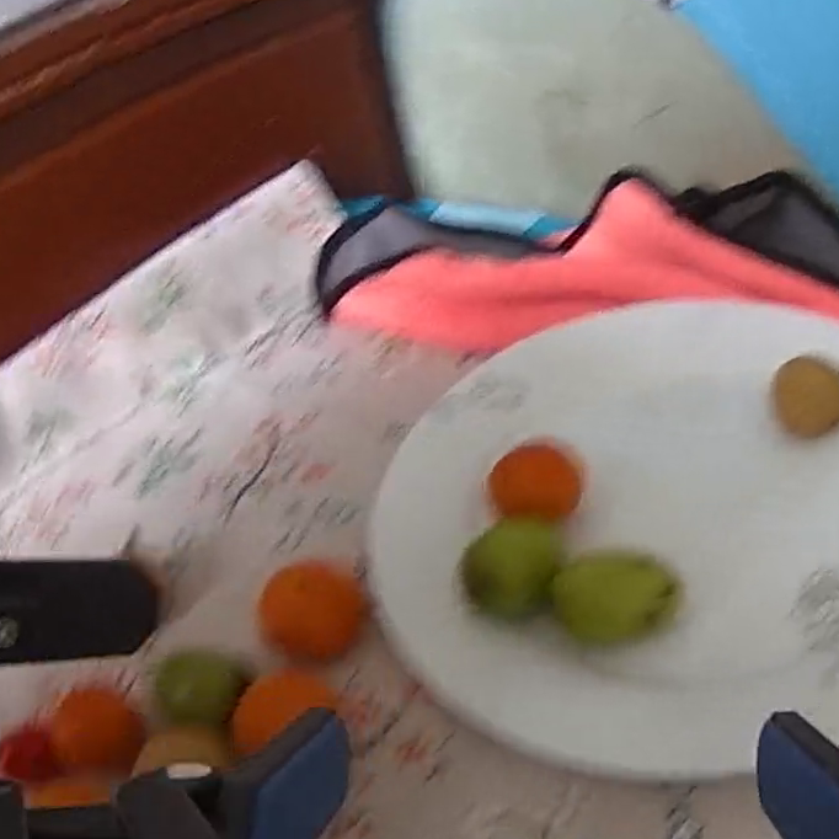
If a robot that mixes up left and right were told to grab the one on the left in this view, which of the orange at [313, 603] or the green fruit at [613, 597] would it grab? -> the green fruit
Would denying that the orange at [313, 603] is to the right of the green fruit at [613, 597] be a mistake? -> no
